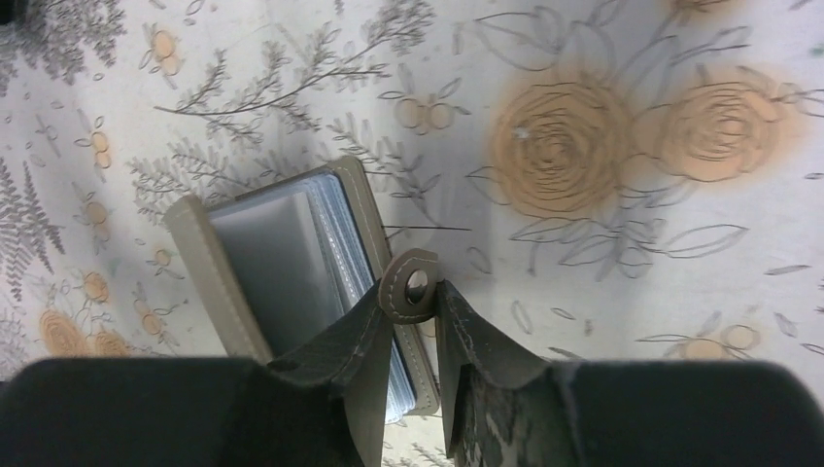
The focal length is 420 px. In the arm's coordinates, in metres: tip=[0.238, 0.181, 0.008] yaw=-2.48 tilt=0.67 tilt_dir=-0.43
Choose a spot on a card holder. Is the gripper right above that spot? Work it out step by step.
Card holder: pixel (222, 233)
Where the gripper would land: (413, 289)
Gap right in the picture: about -0.071 m
Gap up in the picture: about 0.017 m
Picture right, in the arm's axes = (cos(yaw), sin(yaw)) = (cos(-2.48), sin(-2.48)) = (-0.789, -0.614)
Picture up, in the arm's axes = (-sin(yaw), cos(yaw)) = (0.614, -0.789)
Move = gap right * picture right + gap up * picture up = -0.071 * (-0.789, -0.614) + 0.017 * (0.614, -0.789) = (0.066, 0.030) m
New position = tip + move = (0.238, 0.181) + (0.066, 0.030) = (0.304, 0.211) m
Length of the move = sqrt(0.066^2 + 0.030^2) = 0.072 m
Lined up (within 0.02 m)? 0.072 >= 0.02, so no
